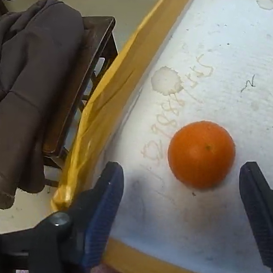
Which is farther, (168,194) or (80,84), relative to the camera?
(80,84)

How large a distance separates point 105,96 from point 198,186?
6.6 centimetres

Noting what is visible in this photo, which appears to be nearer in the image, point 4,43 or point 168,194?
point 168,194

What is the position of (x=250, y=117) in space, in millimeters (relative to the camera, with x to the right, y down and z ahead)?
(73, -11, 159)

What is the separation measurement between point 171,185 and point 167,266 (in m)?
0.048

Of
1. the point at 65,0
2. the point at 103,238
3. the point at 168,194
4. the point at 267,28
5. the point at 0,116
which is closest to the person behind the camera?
the point at 103,238

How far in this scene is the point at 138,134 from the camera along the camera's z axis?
6.42 inches

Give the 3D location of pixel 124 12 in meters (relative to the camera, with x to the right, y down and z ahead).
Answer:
(-0.093, -0.762, 1.507)

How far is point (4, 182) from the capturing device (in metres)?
0.453

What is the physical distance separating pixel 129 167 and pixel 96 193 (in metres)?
0.055

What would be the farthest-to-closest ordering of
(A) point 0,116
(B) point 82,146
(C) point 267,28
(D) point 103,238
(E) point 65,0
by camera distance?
(E) point 65,0 → (A) point 0,116 → (C) point 267,28 → (B) point 82,146 → (D) point 103,238

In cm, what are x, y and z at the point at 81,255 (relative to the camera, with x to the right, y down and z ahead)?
(-1.8, 3.7, 7.4)

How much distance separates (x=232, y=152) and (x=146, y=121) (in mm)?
60

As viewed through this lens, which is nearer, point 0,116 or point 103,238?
point 103,238

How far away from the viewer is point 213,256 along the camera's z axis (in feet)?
0.406

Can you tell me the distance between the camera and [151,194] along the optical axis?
0.144m

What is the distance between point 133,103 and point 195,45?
73 mm

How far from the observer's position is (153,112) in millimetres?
169

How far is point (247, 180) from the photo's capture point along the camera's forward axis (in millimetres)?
101

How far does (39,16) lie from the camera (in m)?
0.638

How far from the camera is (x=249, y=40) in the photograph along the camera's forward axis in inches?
7.55

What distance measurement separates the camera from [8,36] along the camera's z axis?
0.599m

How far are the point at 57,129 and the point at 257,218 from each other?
0.488m
